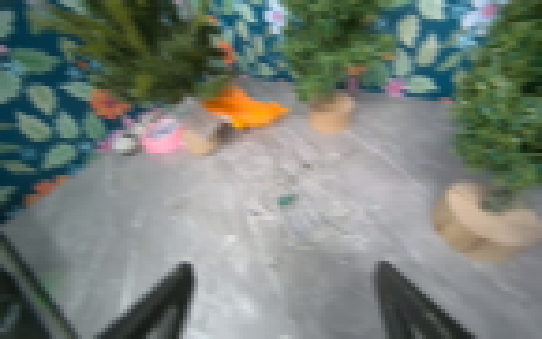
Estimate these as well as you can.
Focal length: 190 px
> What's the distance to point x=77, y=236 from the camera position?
Roughly 14.2 in from the viewpoint.
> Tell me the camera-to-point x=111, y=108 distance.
Looks like 22.5 in.
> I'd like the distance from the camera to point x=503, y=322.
8.4 in.
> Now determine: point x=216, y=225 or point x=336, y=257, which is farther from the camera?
It's point x=216, y=225.
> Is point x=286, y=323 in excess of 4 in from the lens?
yes
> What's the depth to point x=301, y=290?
The depth is 10.2 in.
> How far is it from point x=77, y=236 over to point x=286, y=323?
Around 16.3 in.
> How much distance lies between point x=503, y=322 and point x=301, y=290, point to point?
I get 8.9 in.
